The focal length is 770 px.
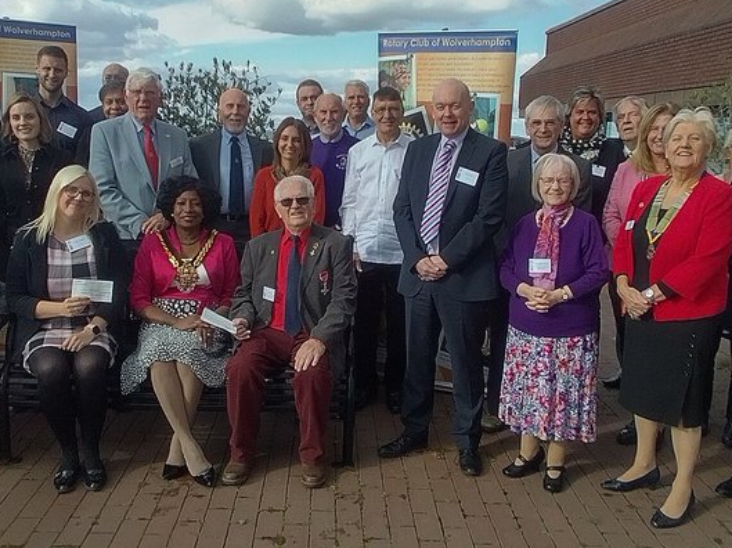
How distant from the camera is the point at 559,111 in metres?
4.80

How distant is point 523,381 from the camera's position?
3.99 metres

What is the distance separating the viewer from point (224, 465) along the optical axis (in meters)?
4.11

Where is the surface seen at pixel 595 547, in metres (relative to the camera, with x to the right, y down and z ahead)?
(1.00, 1.19, 3.44)

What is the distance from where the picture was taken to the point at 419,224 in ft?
13.7

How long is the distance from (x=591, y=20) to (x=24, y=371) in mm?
25404

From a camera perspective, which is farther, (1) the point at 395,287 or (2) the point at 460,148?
(1) the point at 395,287

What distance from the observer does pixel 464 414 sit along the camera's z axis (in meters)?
4.18

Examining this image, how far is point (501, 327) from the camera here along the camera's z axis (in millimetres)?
4752

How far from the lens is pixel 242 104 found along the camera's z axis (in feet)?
16.7

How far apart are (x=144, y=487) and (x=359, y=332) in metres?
1.62

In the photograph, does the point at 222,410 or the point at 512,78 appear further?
the point at 512,78

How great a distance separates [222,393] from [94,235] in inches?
44.0

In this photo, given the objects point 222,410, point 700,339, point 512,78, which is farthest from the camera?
point 512,78

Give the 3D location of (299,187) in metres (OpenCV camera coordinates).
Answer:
(-0.35, -0.46, 4.03)

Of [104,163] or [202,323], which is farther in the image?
[104,163]

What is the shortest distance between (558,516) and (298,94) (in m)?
3.81

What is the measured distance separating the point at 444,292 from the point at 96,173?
2.34 m

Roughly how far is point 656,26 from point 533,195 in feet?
55.5

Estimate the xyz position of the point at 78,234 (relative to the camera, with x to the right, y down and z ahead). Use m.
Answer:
(-1.53, -0.22, 4.02)

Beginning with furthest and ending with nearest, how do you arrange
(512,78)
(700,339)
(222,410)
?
(512,78), (222,410), (700,339)

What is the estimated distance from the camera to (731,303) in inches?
153

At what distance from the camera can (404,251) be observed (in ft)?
14.0
